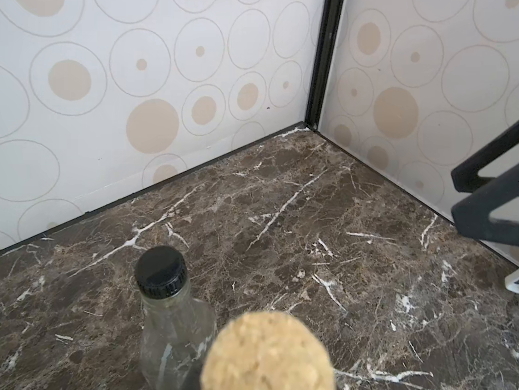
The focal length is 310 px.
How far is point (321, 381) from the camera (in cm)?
5.7
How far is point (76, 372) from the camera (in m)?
0.386
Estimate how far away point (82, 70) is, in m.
0.470
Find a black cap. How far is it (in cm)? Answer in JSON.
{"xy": [162, 273], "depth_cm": 17.6}
